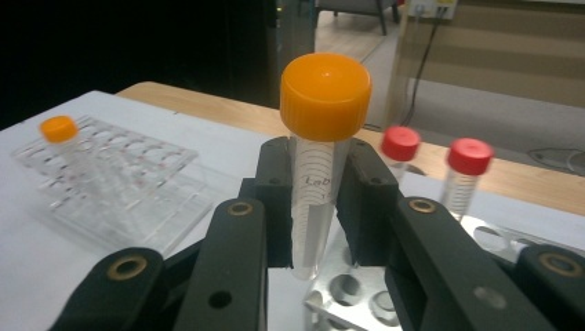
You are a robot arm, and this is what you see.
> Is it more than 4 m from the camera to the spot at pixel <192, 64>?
no
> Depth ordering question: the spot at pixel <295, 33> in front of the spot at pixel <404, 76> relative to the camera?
no
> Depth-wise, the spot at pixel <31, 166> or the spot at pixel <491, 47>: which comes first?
spot at pixel <31, 166>
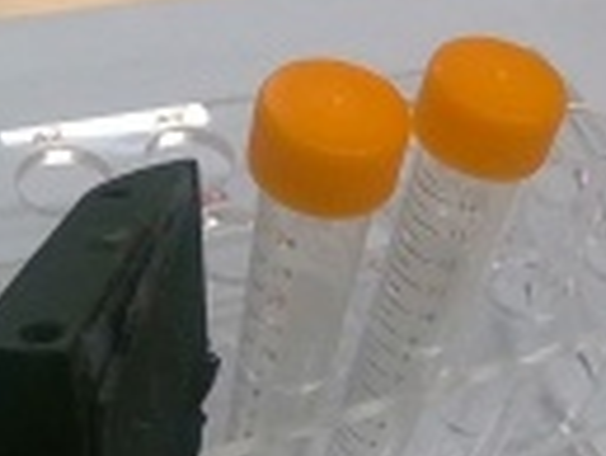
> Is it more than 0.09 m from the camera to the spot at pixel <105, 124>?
yes
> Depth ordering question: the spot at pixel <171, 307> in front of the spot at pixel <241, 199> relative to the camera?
yes
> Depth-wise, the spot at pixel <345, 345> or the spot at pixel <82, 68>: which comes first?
spot at pixel <345, 345>
